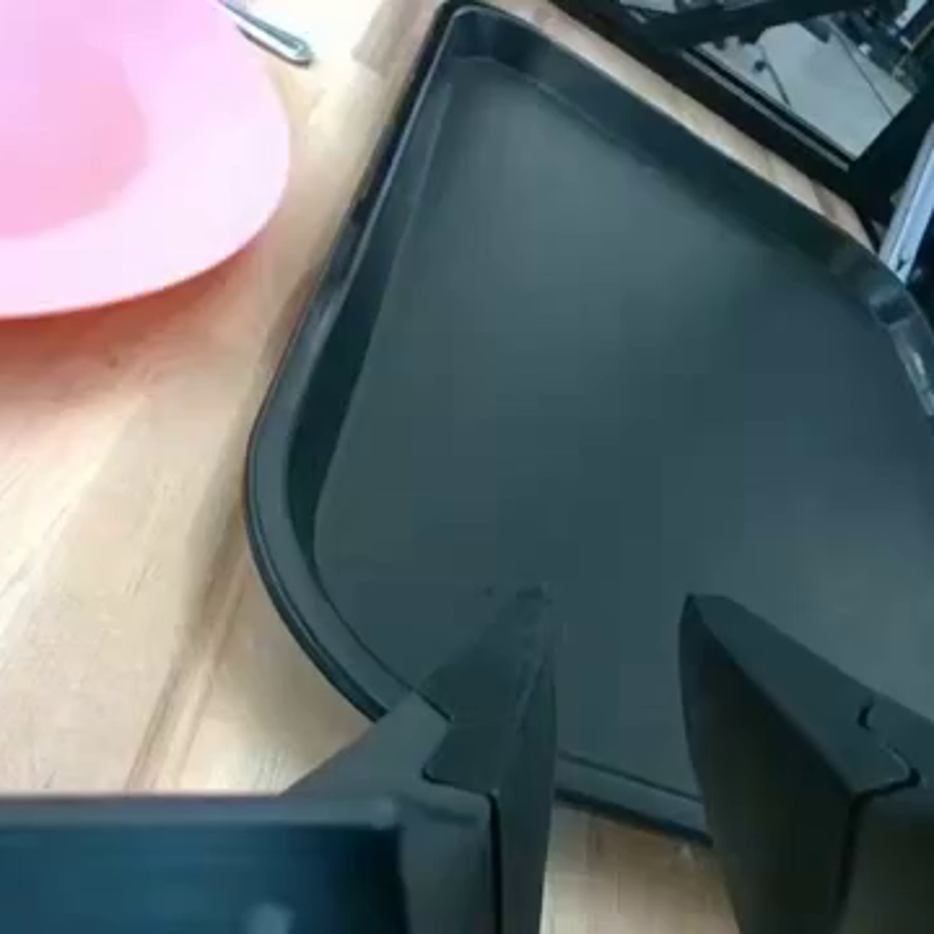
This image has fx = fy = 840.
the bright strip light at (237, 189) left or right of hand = Bright strip light not found
bare tray pixel = (694, 444)
